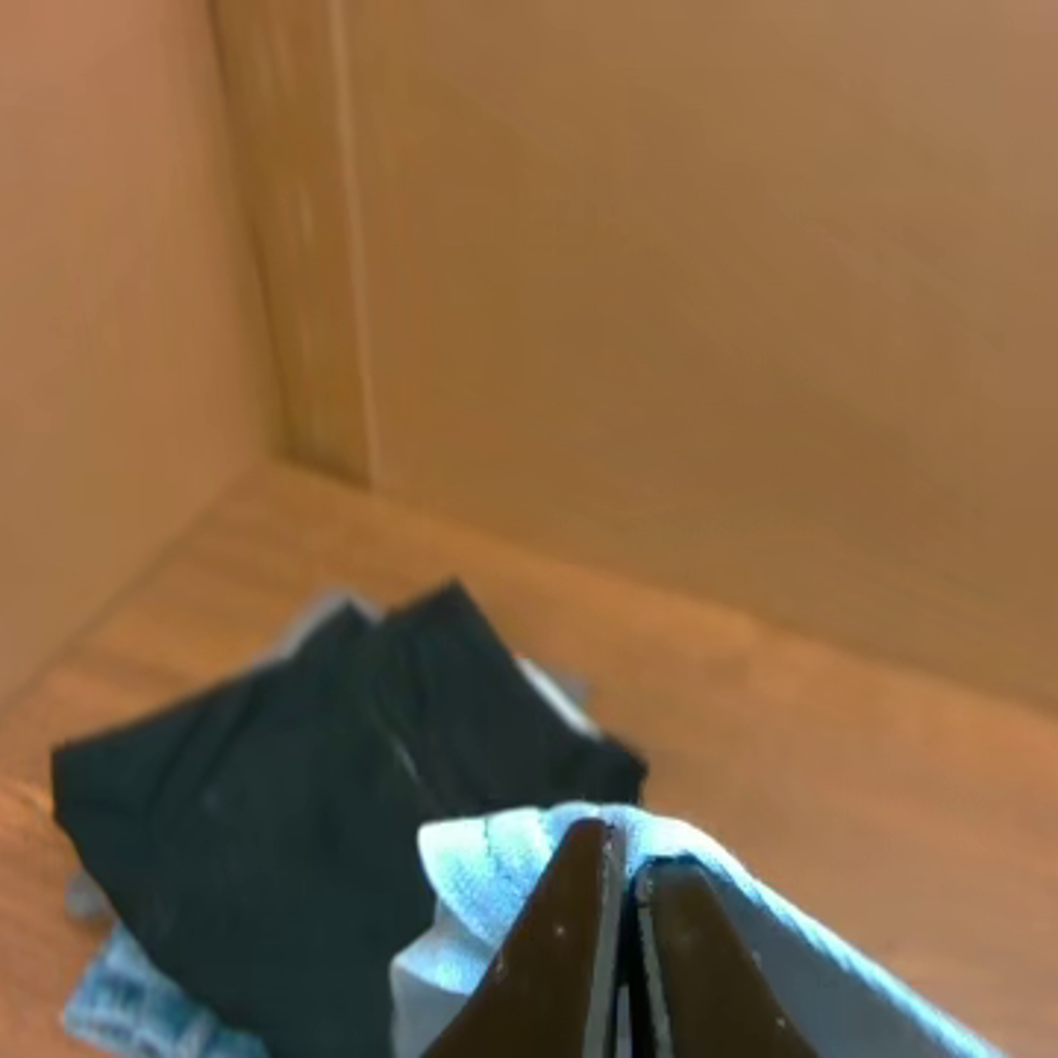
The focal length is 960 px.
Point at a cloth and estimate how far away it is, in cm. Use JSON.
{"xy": [248, 806], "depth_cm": 55.2}
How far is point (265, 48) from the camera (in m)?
0.66
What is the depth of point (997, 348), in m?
0.63
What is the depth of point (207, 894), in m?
0.52
